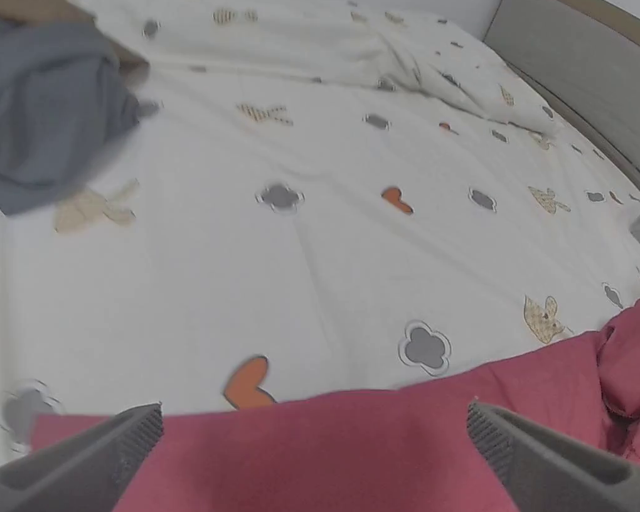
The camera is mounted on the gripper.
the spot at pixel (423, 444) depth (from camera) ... 7.1 inches.
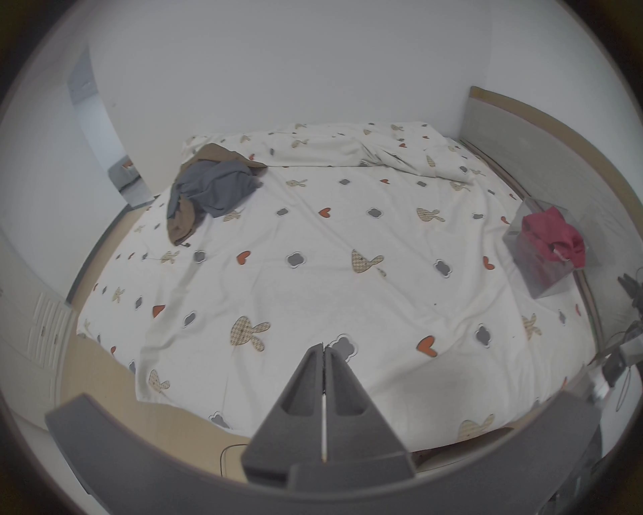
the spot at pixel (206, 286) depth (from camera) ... 14.7 inches.
